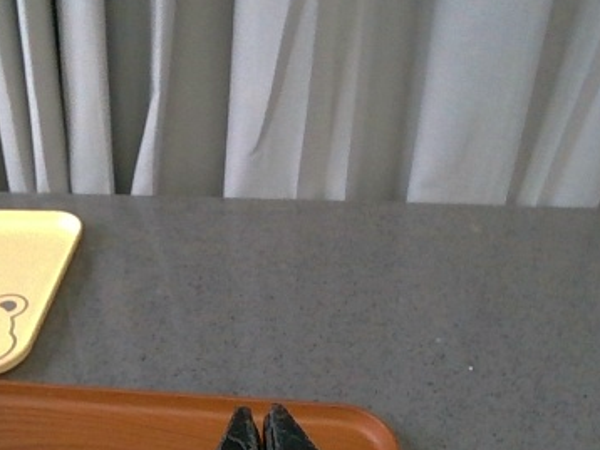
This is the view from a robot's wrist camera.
- Along the viewing direction, how far away is the spot at (496, 208)?
- 69.3 centimeters
- What's the camera-distance offset of the spot at (195, 148) beyond the spot at (14, 403)?
- 26.2 centimeters
- Checking: how far is the spot at (300, 343) from my camera right now?
- 48.8 centimeters
